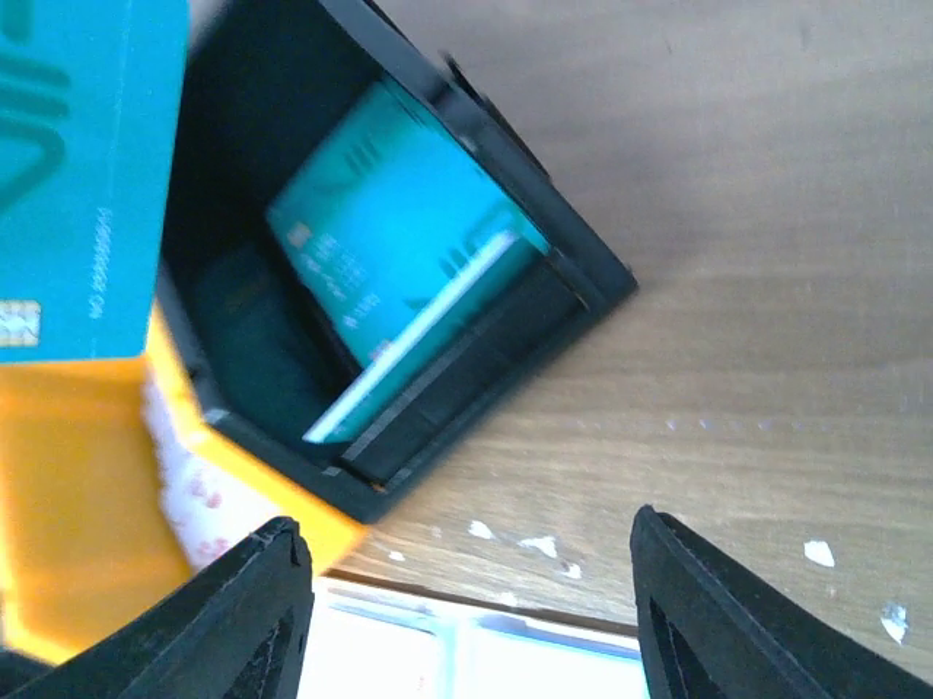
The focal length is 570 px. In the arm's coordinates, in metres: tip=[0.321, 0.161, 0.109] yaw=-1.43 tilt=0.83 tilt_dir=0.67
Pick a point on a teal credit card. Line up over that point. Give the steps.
Teal credit card: pixel (400, 233)
Spot straight below the gripper: (627, 517)
Gap right in the picture: about -0.081 m
Gap up in the picture: about 0.111 m
Picture right, in the arm's axes = (cos(yaw), sin(yaw)) = (cos(-1.43), sin(-1.43)) = (0.140, -0.990)
Picture up, in the arm's axes = (-sin(yaw), cos(yaw)) = (0.990, 0.140)
Move = gap right * picture right + gap up * picture up = -0.081 * (0.140, -0.990) + 0.111 * (0.990, 0.140) = (0.099, 0.096) m
Goal = tip + move = (0.321, 0.161) + (0.099, 0.096) = (0.420, 0.257) m
Distance to move = sqrt(0.099^2 + 0.096^2) = 0.138 m
Lined up already (within 0.02 m)? 0.138 >= 0.02, so no
